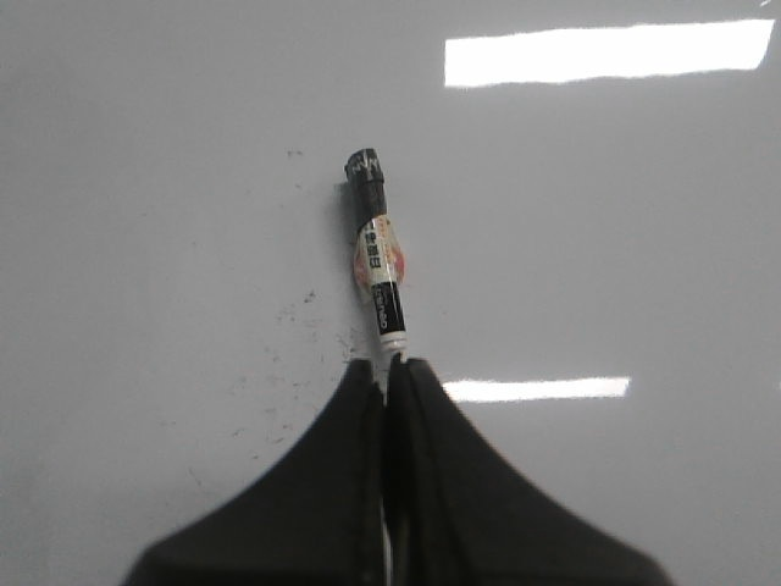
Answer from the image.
Operator: From the fingertips, how far forward (along the gripper axis) is the marker? No need to be exact.
Robot: 22 centimetres
